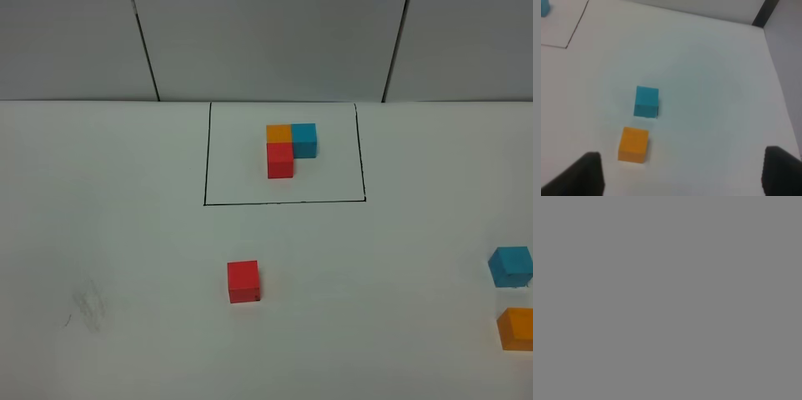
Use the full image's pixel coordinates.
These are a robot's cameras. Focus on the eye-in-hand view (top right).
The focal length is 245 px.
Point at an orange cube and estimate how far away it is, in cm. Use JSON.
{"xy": [633, 144], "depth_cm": 37.4}
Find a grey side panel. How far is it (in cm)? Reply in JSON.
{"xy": [785, 49], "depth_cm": 56.8}
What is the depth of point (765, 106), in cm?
51.8
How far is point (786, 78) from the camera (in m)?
0.55
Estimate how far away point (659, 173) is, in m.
0.39
